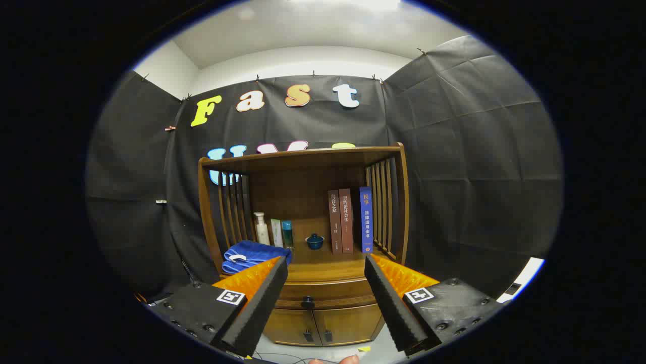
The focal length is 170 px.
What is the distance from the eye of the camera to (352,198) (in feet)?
2.11

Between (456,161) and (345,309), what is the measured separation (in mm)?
890

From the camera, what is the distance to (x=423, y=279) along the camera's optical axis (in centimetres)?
8.3

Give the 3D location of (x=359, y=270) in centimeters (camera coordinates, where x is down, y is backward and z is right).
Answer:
(27.1, -41.7, 9.4)

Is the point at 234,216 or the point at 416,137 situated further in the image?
the point at 416,137

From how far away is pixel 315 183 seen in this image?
2.342 feet

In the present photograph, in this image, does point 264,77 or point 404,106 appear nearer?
point 404,106

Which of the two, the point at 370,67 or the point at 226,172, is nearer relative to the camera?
the point at 226,172

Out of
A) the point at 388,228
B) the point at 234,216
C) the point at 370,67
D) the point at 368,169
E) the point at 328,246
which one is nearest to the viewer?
the point at 388,228

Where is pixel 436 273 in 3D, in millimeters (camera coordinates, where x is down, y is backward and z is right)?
(588, -703, 659)

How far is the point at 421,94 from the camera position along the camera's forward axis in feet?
2.74

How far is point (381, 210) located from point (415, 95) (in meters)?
1.04

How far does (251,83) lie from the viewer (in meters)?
1.15

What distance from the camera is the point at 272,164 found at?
484 millimetres

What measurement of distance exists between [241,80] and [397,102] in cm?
152.4

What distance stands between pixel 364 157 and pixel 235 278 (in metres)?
0.47

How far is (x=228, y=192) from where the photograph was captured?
49.6 cm

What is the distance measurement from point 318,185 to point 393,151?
391 millimetres

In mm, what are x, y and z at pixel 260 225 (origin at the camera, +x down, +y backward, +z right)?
(165, -594, -261)

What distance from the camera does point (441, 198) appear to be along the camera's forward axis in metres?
0.75

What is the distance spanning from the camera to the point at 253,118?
1.12 metres

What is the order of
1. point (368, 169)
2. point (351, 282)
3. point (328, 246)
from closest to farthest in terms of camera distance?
point (351, 282)
point (328, 246)
point (368, 169)

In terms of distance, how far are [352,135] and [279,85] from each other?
2.854ft
